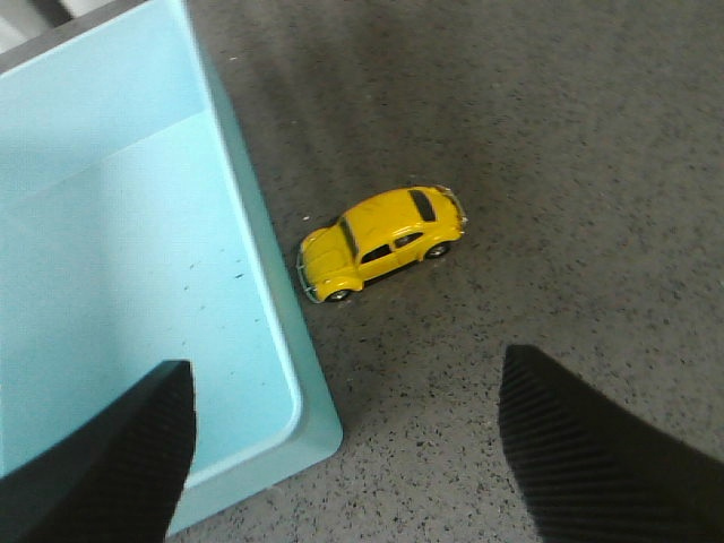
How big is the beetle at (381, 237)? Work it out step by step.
Actual size ≈ 11.5 cm
Edges: (298, 274), (459, 203)
Size in the image = √((459 - 298)² + (274 - 203)²) = 176 px
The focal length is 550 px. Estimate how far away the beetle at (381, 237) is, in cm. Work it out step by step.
Depth = focal length × actual size / size in the image = 550 × 11.5 / 176 = 35.9 cm
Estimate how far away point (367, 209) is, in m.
0.340
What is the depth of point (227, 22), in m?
0.508
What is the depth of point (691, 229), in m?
0.325
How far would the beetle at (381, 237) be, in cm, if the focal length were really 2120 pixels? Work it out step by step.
Depth = focal length × actual size / size in the image = 2120 × 11.5 / 176 = 138.5 cm
